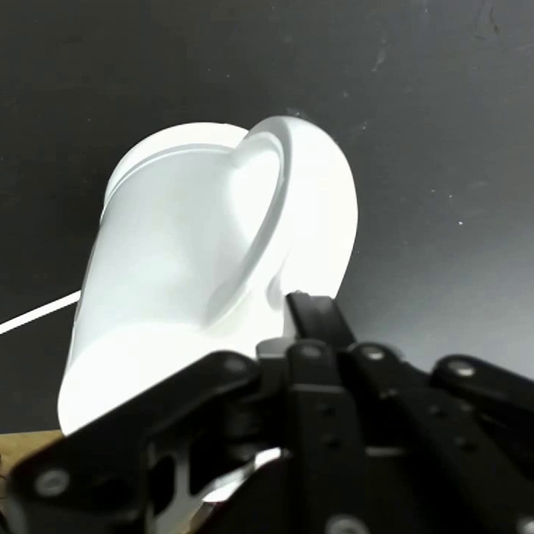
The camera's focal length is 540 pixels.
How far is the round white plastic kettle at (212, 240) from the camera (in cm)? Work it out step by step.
True size: about 13.1 cm
Opposite edges: (81, 296), (352, 182)
Size in the image = sqrt((352 - 81)^2 + (296 - 182)^2) = 294 px
Depth = focal length * true size / size in the image = 540 * 13.1 / 294 = 24.1 cm
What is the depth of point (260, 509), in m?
0.083
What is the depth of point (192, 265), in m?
0.231
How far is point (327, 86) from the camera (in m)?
0.329
